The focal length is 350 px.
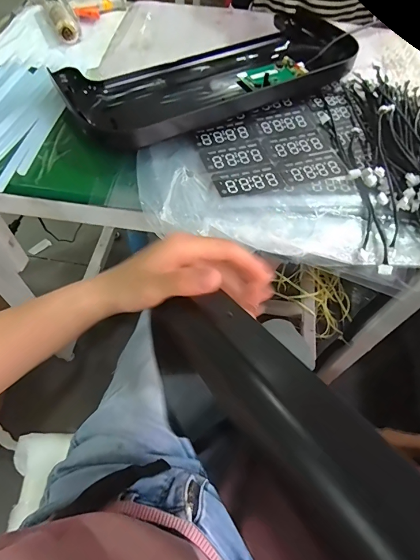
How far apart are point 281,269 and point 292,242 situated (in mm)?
945

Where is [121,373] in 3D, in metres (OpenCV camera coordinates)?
(-0.135, 0.143, 0.530)

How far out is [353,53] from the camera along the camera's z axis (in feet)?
1.828

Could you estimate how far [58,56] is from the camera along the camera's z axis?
25.13 inches

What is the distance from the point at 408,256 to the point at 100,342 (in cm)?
95.3

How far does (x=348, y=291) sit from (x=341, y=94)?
0.821 metres

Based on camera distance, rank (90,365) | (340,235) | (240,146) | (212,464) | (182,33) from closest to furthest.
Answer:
(212,464)
(340,235)
(240,146)
(182,33)
(90,365)

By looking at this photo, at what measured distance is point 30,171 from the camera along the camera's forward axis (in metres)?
0.472

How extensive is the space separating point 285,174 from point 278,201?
0.173 feet

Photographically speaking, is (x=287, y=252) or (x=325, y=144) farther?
(x=325, y=144)

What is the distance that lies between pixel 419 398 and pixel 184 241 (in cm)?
107.2

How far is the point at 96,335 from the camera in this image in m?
1.126

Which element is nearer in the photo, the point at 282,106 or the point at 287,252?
the point at 287,252

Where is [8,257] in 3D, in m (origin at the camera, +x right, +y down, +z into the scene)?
(-0.398, -0.044, 0.689)

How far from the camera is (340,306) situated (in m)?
1.273

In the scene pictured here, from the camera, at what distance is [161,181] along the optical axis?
455mm

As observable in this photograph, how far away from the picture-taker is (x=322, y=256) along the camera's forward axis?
0.413m

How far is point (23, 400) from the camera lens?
3.383ft

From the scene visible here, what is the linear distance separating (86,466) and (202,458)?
0.515 ft

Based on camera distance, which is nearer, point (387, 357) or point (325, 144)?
point (325, 144)

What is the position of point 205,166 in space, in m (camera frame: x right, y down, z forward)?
(-0.006, -0.154, 0.474)

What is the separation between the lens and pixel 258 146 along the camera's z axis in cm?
50.1

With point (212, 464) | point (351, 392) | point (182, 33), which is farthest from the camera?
point (351, 392)
